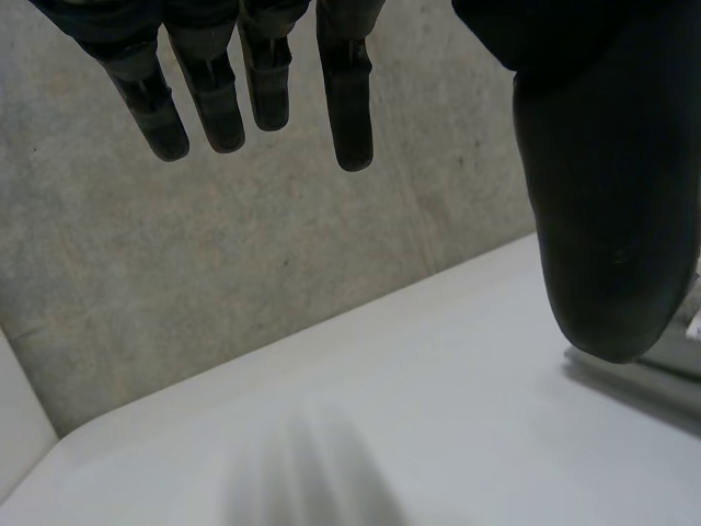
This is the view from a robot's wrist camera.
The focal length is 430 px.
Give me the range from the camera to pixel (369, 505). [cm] Looks like 29.1 cm.
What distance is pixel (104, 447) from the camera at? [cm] Maybe 47.0 cm.
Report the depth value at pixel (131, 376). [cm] It's about 56.4 cm away.
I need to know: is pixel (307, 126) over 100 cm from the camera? no
